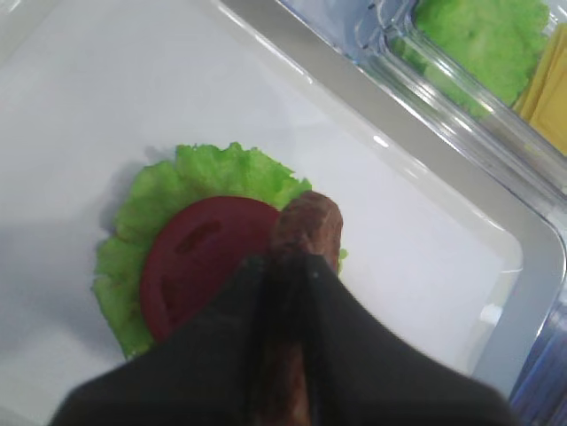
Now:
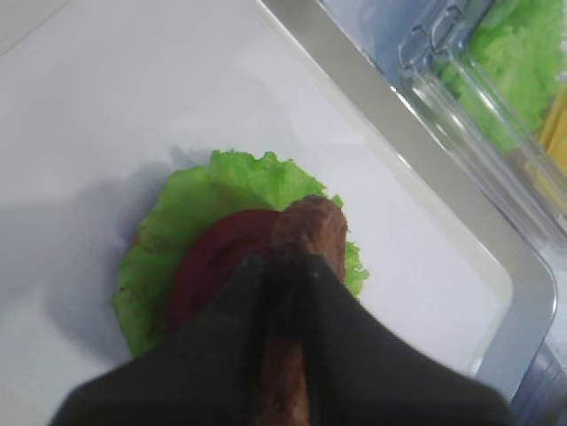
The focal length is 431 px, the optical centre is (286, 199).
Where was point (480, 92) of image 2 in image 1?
[437, 64]
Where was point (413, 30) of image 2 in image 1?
[369, 9]
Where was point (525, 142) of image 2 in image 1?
[492, 104]
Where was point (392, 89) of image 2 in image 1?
[360, 69]
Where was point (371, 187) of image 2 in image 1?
[356, 167]
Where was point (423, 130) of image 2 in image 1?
[399, 105]
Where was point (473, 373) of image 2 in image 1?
[484, 339]
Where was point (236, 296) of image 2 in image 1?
on the gripper
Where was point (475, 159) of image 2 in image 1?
[454, 127]
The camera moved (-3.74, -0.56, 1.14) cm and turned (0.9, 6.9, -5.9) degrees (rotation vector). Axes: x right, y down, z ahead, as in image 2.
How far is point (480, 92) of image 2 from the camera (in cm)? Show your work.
In image 1: (437, 64)
Lens distortion: small
Corrected for the turn = (437, 64) rotated by (-0.9, -6.9, 5.9) degrees = (392, 89)
Parallax in x = 392 − 480 = -88 px
Pixels from centre = 392 − 286 = 106 px
Depth = (focal length × move right − pixels from centre × move ahead) / parallax = (431 × (-3.74) − 106 × 1.14) / (-88) = (-1611.94 − 120.84) / (-88) = -1732.78 / (-88) = 19.7 cm
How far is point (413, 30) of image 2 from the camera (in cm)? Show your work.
In image 1: (369, 9)
Lens distortion: small
Corrected for the turn = (369, 9) rotated by (-0.9, -6.9, 5.9) degrees = (334, 27)
Parallax in x = 334 − 413 = -79 px
Pixels from centre = 334 − 286 = 48 px
Depth = (focal length × move right − pixels from centre × move ahead) / parallax = (431 × (-3.74) − 48 × 1.14) / (-79) = (-1611.94 − 54.72) / (-79) = -1666.66 / (-79) = 21.1 cm
